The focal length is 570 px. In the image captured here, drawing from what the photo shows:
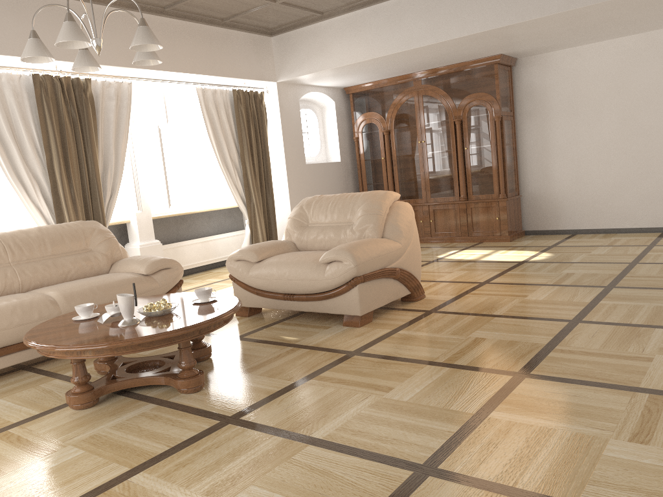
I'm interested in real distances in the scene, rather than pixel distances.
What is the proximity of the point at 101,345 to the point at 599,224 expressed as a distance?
6.32 m

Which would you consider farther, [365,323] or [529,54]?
[529,54]

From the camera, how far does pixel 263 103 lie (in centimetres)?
724

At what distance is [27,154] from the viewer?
5.02 meters

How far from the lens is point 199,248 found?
729 centimetres

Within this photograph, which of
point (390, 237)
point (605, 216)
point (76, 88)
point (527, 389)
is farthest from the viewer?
point (605, 216)

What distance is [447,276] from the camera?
5.43 meters

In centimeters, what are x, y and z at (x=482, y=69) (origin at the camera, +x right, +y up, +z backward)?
(188, 223, -716)

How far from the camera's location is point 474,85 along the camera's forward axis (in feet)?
23.8

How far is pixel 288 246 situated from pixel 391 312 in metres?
1.09

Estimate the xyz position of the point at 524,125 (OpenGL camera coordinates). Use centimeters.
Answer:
(252, 161, -749)

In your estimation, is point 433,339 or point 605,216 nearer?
point 433,339

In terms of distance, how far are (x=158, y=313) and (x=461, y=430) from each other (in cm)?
171

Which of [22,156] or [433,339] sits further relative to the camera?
[22,156]

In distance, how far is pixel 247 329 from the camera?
13.9 ft

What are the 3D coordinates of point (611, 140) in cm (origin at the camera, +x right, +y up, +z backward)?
(337, 130, -692)

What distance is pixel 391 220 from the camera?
14.7ft

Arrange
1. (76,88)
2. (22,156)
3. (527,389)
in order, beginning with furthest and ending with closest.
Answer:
(76,88) → (22,156) → (527,389)

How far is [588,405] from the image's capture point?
7.85ft

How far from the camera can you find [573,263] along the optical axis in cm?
545

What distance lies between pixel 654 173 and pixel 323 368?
17.7ft

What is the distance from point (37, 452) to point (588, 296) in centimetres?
361

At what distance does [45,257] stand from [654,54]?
21.7ft
